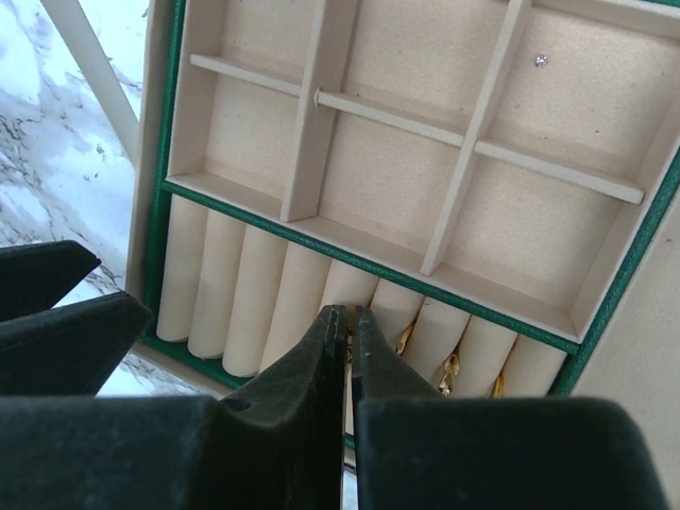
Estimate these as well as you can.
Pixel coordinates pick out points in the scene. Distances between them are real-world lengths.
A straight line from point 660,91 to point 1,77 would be 312 mm long.
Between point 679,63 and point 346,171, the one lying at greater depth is point 346,171.
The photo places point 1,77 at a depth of 263 mm.
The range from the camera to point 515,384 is 140 mm.
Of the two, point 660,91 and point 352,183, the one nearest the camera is point 660,91.
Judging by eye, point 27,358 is 123 mm from the camera.
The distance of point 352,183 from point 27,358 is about 104 mm.
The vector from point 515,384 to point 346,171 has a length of 87 mm.
